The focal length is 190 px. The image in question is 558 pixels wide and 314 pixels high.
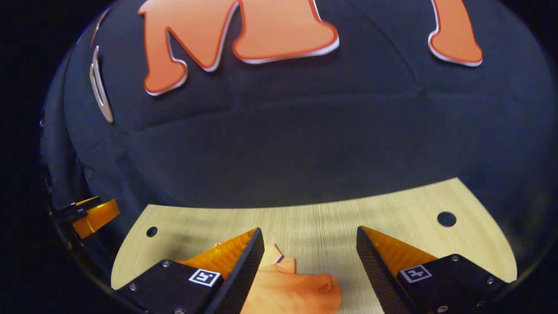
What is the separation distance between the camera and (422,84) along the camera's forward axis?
0.694ft

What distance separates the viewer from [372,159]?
333 millimetres

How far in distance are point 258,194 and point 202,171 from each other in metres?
0.15

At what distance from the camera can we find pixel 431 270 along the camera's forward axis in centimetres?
4.7

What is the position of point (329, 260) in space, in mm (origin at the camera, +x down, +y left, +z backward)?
(227, -89, -289)

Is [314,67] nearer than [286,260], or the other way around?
[314,67]

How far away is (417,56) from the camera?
18.3 centimetres

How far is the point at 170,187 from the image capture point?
0.47 meters

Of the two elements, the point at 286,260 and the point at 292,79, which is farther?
the point at 286,260

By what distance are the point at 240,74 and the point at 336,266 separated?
409 millimetres

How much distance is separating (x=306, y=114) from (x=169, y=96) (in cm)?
25.6

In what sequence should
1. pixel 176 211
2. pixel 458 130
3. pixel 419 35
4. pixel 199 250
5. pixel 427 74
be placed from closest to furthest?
pixel 419 35 < pixel 427 74 < pixel 458 130 < pixel 199 250 < pixel 176 211

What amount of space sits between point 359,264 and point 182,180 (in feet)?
1.55

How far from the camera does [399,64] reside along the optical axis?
0.20 meters

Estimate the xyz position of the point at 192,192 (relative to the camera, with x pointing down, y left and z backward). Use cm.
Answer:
(11.2, 25.0, -47.2)

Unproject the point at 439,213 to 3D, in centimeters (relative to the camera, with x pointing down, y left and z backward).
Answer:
(15.4, -36.4, -28.1)

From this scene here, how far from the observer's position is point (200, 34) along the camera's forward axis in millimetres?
201

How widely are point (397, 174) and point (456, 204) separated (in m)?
0.20

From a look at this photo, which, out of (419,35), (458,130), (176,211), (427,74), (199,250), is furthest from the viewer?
(176,211)

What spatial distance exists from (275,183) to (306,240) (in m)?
0.16

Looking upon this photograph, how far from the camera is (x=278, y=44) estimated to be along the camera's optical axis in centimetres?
20.9

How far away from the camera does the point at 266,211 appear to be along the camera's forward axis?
463 millimetres

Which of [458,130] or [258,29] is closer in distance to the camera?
[258,29]
